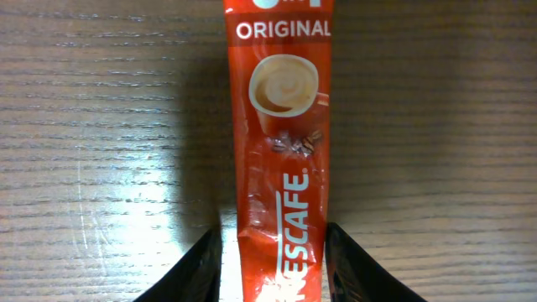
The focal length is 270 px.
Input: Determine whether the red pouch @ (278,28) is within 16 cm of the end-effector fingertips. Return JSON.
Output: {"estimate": true}
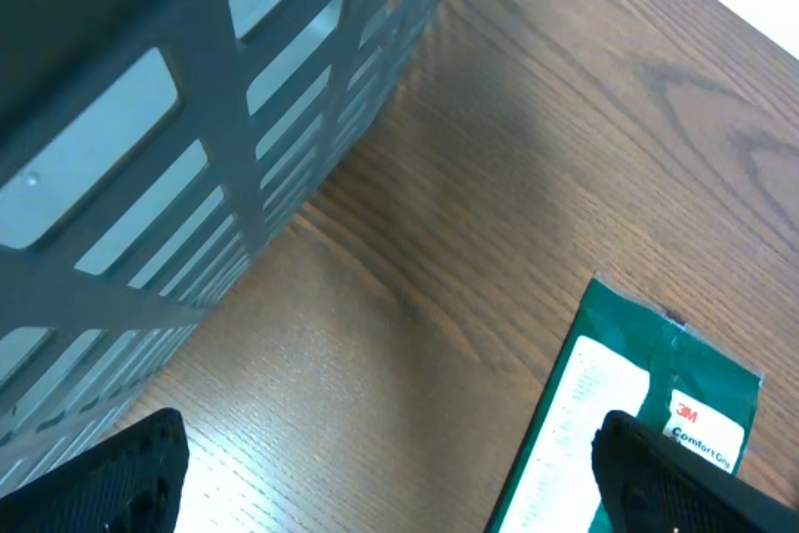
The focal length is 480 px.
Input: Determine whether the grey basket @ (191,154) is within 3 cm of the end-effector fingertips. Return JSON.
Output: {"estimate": false}
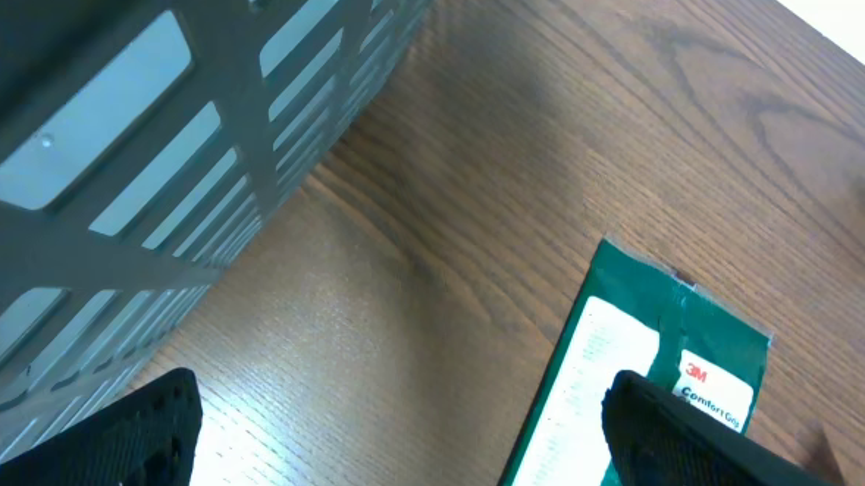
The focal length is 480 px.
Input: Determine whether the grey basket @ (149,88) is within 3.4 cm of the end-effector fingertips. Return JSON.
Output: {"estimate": false}
